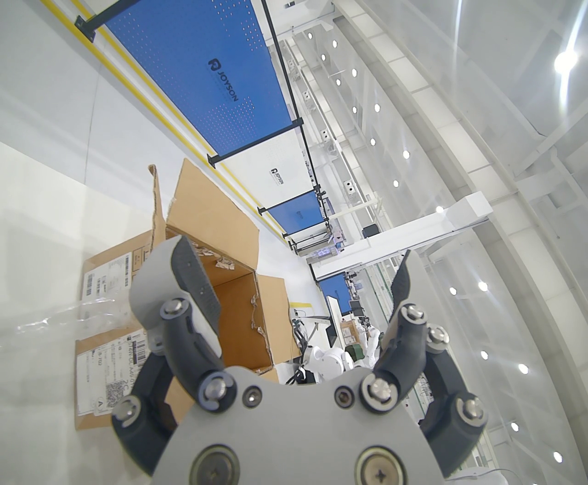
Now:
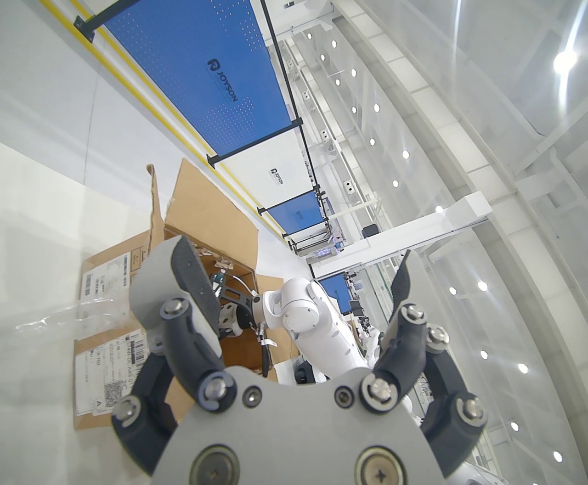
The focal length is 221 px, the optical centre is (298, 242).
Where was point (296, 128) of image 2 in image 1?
[297, 128]
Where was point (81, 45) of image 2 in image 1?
[81, 45]
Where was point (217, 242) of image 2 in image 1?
[219, 242]
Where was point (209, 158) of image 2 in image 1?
[210, 158]
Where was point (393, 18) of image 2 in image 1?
[394, 18]
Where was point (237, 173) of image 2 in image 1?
[238, 173]
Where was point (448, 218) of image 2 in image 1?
[448, 218]
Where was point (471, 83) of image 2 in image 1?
[472, 83]
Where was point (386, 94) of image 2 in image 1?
[386, 94]
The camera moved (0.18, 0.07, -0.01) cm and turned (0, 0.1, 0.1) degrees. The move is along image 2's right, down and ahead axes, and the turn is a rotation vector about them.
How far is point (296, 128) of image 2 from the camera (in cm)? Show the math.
In image 1: (297, 128)
Lens distortion: small
Corrected for the turn = (297, 128) rotated by (0, -0.1, -0.1) degrees = (296, 128)
Disparity in x = 296 − 296 = 0 px, too small to triangulate
Depth by eye ≈ 245.5 cm
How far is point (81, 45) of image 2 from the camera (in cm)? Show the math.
In image 1: (81, 45)
Lens distortion: too large to triangulate
Depth by eye ≈ 120.0 cm
